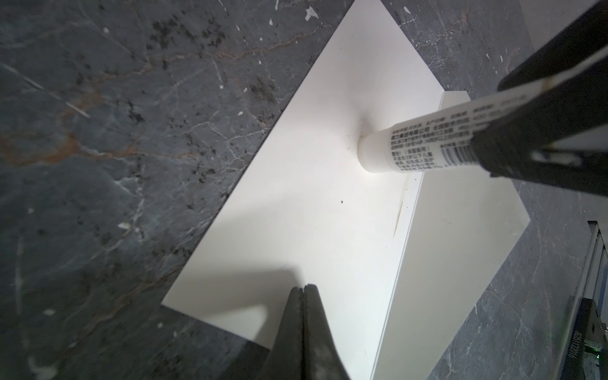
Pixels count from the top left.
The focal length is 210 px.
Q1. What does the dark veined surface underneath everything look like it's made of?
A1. It looks like grey marble or a stone-effect material with pale and rusty veins.

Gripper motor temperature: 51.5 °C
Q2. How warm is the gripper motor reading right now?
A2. 51.5 °C

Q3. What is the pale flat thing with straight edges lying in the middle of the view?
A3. It looks like a white sheet of card or a thin board.

Q4. Checking: how far is the small white printed tube at pixel (411,145) from my camera right now?
A4. 97 mm.

Q5. what is distance of pixel (458,263) to the camera
A5. 166 mm.

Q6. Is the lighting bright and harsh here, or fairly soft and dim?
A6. Fairly soft and dim

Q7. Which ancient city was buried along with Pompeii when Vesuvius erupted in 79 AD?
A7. Herculaneum was also buried by that eruption of Vesuvius.

